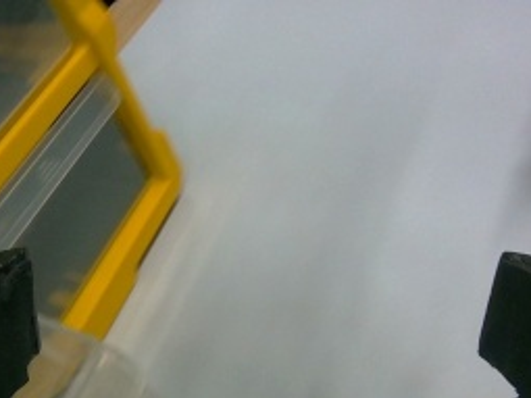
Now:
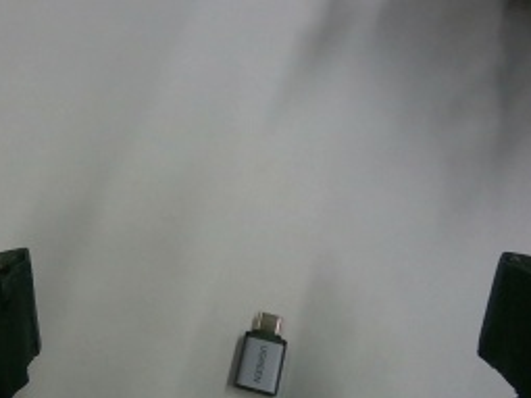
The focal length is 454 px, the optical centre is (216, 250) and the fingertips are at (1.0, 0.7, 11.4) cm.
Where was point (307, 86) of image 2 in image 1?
[527, 210]
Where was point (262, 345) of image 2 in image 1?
out of view
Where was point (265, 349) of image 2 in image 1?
out of view
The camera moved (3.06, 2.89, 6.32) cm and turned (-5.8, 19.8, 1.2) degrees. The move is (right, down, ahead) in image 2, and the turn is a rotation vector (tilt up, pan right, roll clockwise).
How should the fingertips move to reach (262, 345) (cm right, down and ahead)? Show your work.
Same point in image 1: out of view, so can't triangulate
Depth ≈ 14.9 cm
Right of the camera = (x - centre x) * depth / focal length = (262 - 216) * 14.9 / 454 = 1.5 cm
Down from the camera = (y - centre y) * depth / focal length = (345 - 250) * 14.9 / 454 = 3.1 cm
Offset = (right, down, depth) - fingertips = (1.5, 3.1, 14.9) - (1.0, 0.7, 11.4) = (0.5, 2.4, 3.5) cm
Is that point where the fingertips would close? no
